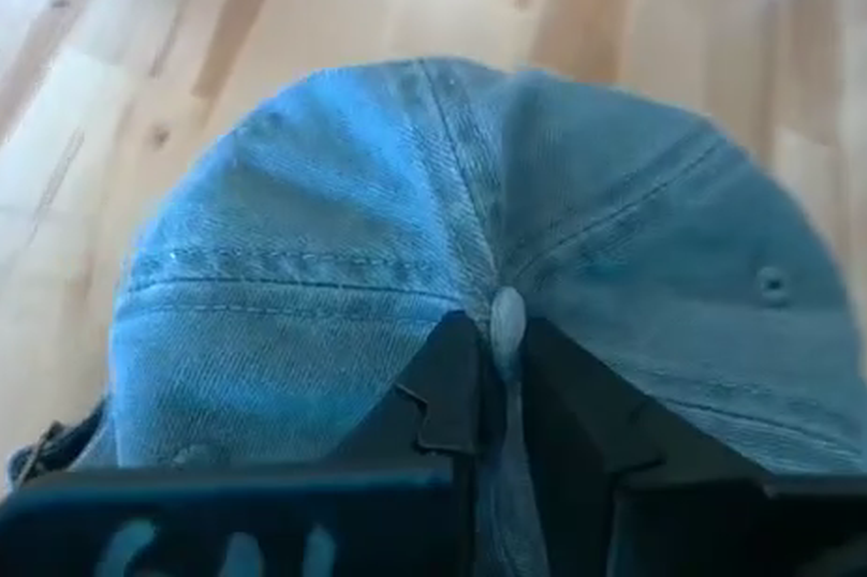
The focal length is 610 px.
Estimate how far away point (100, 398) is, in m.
0.15
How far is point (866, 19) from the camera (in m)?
0.34
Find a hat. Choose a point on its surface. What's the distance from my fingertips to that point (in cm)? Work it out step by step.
Where the fingertips would meet: pixel (517, 351), depth ~ 11.0 cm
Hat: pixel (433, 186), depth ~ 11.1 cm
Forward = object depth - fingertip depth = 11.1 - 11.0 = 0.1 cm
Right of the fingertips ~ -1.5 cm
Down from the fingertips ~ -3.0 cm
Distance = sqrt(forward**2 + right**2 + down**2) = sqrt(0.1**2 + (-1.5)**2 + (-3.0)**2) = 3.4 cm
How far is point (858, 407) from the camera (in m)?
0.12
